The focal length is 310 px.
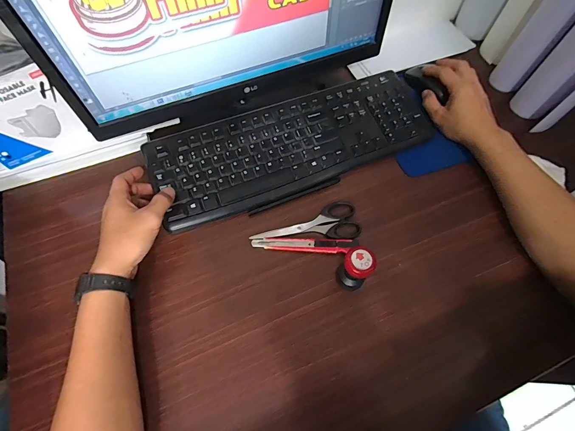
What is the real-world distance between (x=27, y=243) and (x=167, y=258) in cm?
19.8

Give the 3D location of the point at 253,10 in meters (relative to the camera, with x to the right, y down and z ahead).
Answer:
(-0.040, -0.240, 0.361)

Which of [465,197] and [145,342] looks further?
[465,197]

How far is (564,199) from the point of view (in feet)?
1.313

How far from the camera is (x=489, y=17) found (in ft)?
1.915

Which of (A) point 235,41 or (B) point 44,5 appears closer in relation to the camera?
(B) point 44,5

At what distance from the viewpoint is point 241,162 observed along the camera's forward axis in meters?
0.460

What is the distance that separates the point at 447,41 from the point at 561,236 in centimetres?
50.2

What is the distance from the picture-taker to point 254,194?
451mm

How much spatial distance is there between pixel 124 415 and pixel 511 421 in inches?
48.78

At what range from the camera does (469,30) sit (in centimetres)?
63.0

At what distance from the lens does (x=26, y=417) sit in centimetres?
33.2

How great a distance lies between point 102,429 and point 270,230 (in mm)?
274

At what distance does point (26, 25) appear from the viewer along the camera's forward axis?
28.7 centimetres

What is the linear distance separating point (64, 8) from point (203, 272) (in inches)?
12.35

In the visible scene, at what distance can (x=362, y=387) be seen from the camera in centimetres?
36.4

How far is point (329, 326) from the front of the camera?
0.383m

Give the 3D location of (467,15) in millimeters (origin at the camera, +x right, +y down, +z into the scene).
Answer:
(360, -400, 617)

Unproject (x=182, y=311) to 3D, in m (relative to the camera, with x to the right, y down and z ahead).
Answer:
(-0.133, 0.121, 0.389)

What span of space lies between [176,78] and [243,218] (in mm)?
200

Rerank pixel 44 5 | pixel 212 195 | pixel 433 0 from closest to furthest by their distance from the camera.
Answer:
pixel 44 5
pixel 212 195
pixel 433 0

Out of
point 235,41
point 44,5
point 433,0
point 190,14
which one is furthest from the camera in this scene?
point 433,0

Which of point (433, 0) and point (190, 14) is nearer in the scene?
point (190, 14)
